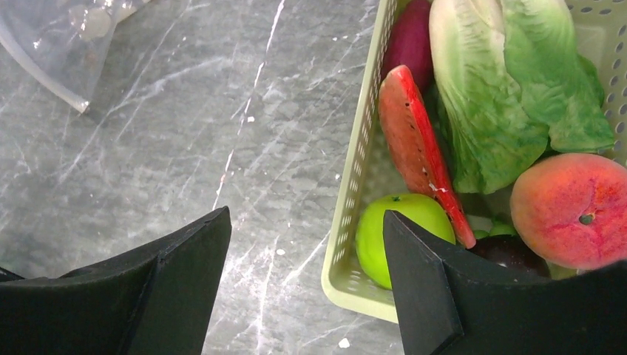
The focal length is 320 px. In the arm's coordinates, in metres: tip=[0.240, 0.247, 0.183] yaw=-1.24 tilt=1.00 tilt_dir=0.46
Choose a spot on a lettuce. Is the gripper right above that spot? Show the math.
Lettuce: at (503, 96)
Where the gripper would land: (335, 215)
Offset right in the image ≈ 0.119 m
Offset up in the image ≈ 0.081 m
Image right, in the arm's axes = (cos(yaw), sin(yaw)) = (cos(-1.24), sin(-1.24)) = (0.325, -0.946)
Image up, in the arm's axes = (-sin(yaw), cos(yaw)) = (0.946, 0.325)
Move = offset right × image right + offset up × image up = 0.119 × (0.325, -0.946) + 0.081 × (0.946, 0.325) = (0.115, -0.086) m
Goal = tip + move = (0.240, 0.247) + (0.115, -0.086) = (0.355, 0.161) m
Length of the move = √(0.115² + (-0.086)²) = 0.144 m
Lined up (within 0.02 m)? 0.144 ≥ 0.02, so no
